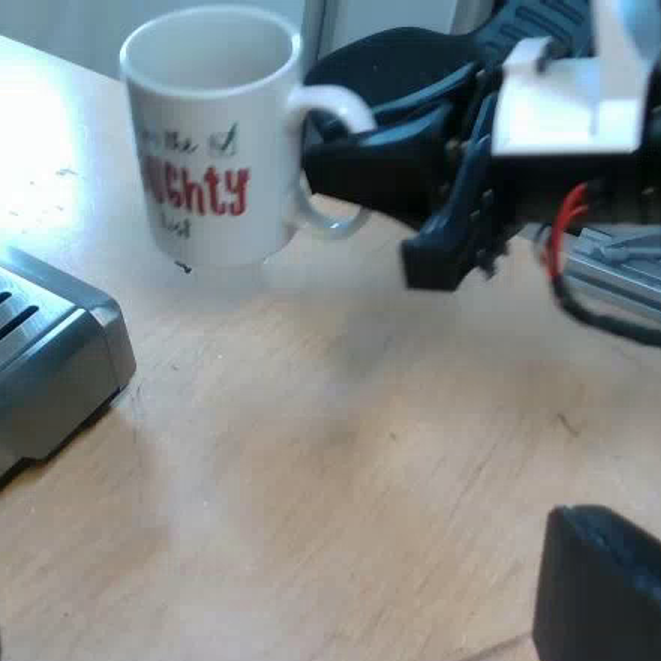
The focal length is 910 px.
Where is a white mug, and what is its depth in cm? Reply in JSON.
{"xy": [206, 150], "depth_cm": 39.2}
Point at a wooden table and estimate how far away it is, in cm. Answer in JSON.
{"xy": [348, 450], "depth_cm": 44.1}
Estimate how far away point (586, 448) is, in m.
0.458
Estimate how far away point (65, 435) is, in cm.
41.0
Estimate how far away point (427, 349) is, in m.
0.501
